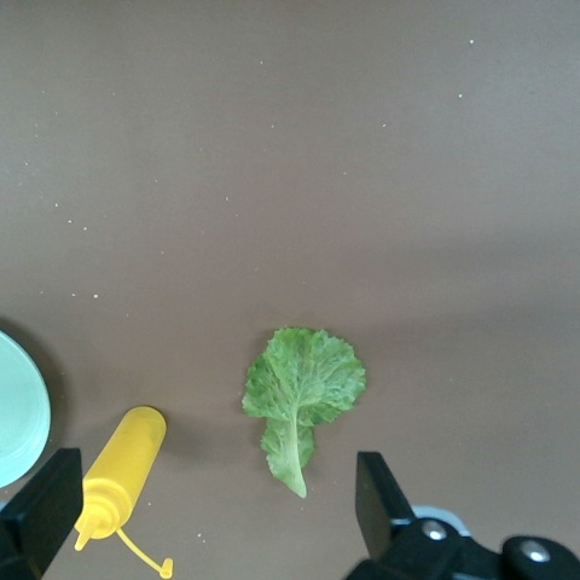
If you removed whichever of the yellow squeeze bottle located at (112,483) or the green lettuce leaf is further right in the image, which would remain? the yellow squeeze bottle
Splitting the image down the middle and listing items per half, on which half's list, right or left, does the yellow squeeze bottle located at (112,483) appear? left
